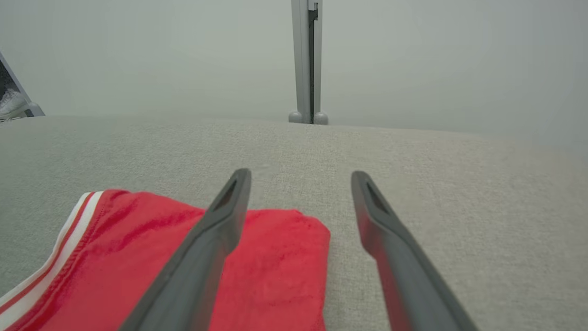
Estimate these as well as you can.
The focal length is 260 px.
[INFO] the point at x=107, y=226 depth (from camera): 0.21 metres
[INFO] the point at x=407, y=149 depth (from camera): 0.34 metres
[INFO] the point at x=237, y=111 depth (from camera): 0.74 metres
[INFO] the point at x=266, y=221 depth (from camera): 0.20 metres
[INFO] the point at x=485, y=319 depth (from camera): 0.17 metres
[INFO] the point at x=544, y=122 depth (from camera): 0.56 metres
